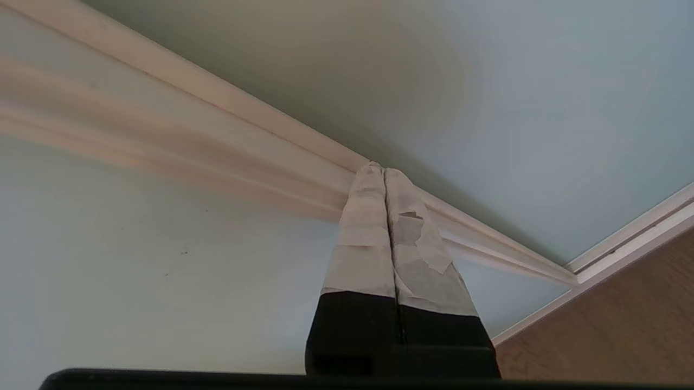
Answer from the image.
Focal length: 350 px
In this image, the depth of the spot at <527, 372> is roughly 78 cm.
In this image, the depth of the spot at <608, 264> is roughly 69 cm.
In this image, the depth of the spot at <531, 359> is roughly 80 cm.
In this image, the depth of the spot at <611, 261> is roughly 69 cm.
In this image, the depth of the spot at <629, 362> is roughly 70 cm.
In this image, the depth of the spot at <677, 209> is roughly 66 cm.
